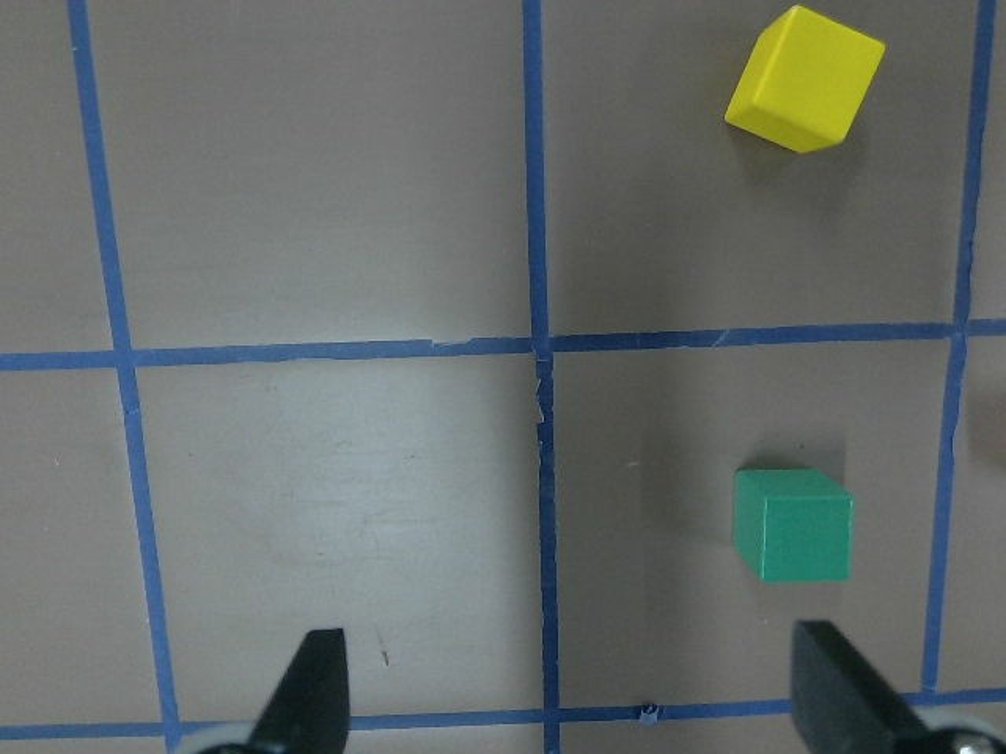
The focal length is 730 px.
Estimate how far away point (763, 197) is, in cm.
40.7
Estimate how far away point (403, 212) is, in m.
0.407
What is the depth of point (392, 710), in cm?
46.4
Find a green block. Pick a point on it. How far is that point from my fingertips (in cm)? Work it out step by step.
Where the fingertips would meet: pixel (563, 640), depth: about 16.0 cm
Green block: pixel (791, 511), depth: about 39.1 cm
Ahead = object depth - fingertip depth = 39.1 - 16.0 = 23.1 cm
Right of the fingertips: about 13.9 cm
Down from the fingertips: about 1.5 cm
Total distance = sqrt(ahead^2 + right^2 + down^2) = sqrt(23.1^2 + 13.9^2 + 1.5^2) = 27.0 cm
